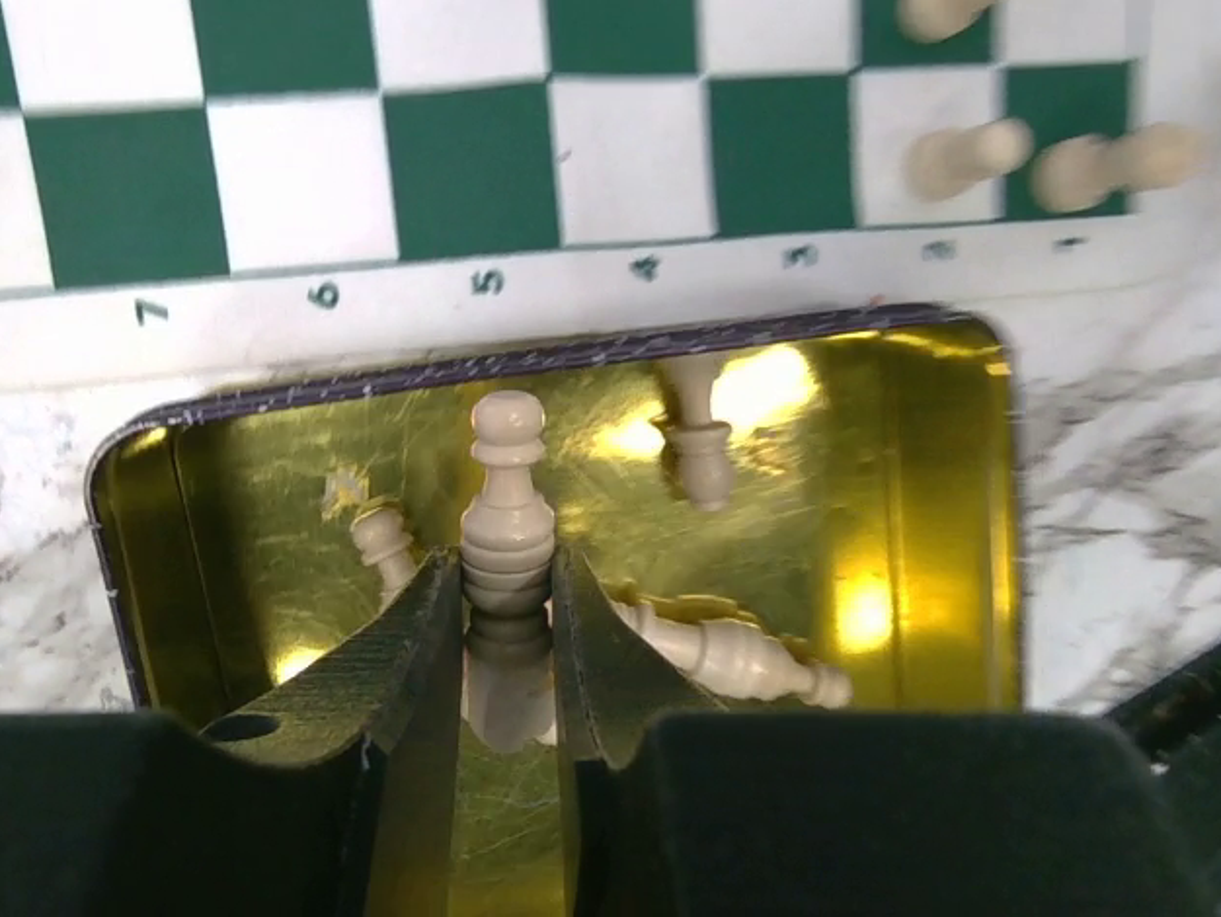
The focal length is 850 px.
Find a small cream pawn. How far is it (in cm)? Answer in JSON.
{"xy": [695, 434], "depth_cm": 18.9}
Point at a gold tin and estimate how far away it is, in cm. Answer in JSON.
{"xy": [861, 545], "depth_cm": 21.5}
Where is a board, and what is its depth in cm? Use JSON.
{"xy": [84, 180], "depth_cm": 17.9}
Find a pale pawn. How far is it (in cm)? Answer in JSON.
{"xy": [1091, 166], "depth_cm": 19.7}
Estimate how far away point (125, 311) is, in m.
0.18
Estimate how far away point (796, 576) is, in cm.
21.4
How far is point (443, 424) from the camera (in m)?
0.20
